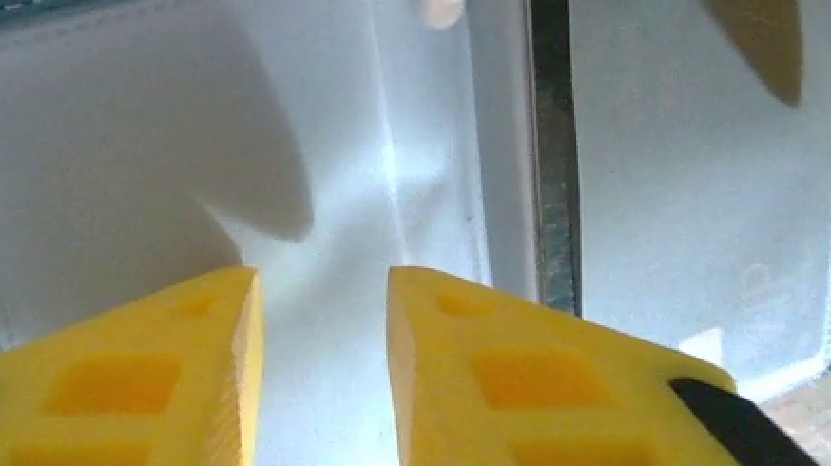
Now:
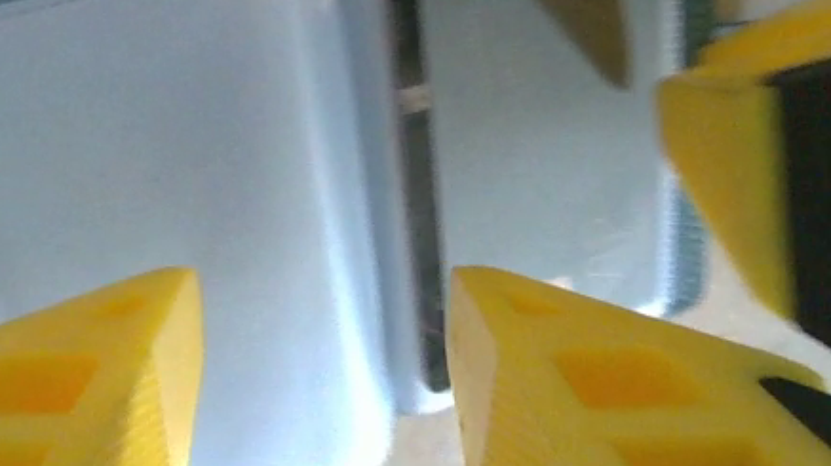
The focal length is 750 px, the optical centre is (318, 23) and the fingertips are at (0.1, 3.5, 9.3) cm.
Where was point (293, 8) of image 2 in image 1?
[406, 21]
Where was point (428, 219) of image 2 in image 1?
[563, 263]
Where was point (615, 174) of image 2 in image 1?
[782, 214]
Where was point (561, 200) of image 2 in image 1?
[718, 243]
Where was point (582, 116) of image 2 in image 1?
[749, 146]
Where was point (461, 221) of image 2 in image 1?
[598, 266]
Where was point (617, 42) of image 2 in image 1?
[794, 59]
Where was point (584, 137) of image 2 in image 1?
[750, 171]
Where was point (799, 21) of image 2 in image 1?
out of view
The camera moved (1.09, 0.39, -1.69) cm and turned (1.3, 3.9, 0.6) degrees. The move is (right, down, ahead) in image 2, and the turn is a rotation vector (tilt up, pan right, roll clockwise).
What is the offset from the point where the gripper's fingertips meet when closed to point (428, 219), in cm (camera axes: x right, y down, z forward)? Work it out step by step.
Same point in image 1: (563, 263)
Lens distortion: small
With the camera's turn undone = (563, 263) rotated by (-1.3, -3.9, -0.6) degrees = (512, 275)
Disparity in x = 512 − 428 = 84 px
Pixels from centre = 512 − 318 = 194 px
Depth = (focal length × move right − pixels from centre × move ahead) ÷ disparity = (750 × 1.09 − 194 × (-1.69)) ÷ 84 = (817.5 − (-327.86)) ÷ 84 = 1145.36 ÷ 84 = 13.6 cm
Right of the camera = (x − centre x) × depth ÷ focal length = (428 − 318) × 13.6 ÷ 750 = 2.0 cm
Down from the camera = (y − centre y) × depth ÷ focal length = (219 − 23) × 13.6 ÷ 750 = 3.6 cm
From the fingertips = (right, down, depth) − fingertips = (2.0, 3.6, 13.6) − (0.1, 3.5, 9.3) = (1.9, 0.1, 4.3) cm
Would the fingertips close on that exact spot? no
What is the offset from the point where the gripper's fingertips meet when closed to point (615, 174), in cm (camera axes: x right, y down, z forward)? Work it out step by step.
Same point in image 1: (782, 214)
Lens distortion: small
With the camera's turn undone = (782, 214) rotated by (-1.3, -3.9, -0.6) degrees = (719, 220)
Disparity in x = 719 − 615 = 104 px
Pixels from centre = 719 − 318 = 401 px
Depth = (focal length × move right − pixels from centre × move ahead) ÷ disparity = (750 × 1.09 − 401 × (-1.69)) ÷ 104 = (817.5 − (-677.69)) ÷ 104 = 1495.19 ÷ 104 = 14.4 cm
Right of the camera = (x − centre x) × depth ÷ focal length = (615 − 318) × 14.4 ÷ 750 = 5.7 cm
Down from the camera = (y − centre y) × depth ÷ focal length = (174 − 23) × 14.4 ÷ 750 = 2.9 cm
From the fingertips = (right, down, depth) − fingertips = (5.7, 2.9, 14.4) − (0.1, 3.5, 9.3) = (5.6, -0.6, 5.1) cm
Would the fingertips close on that exact spot? no
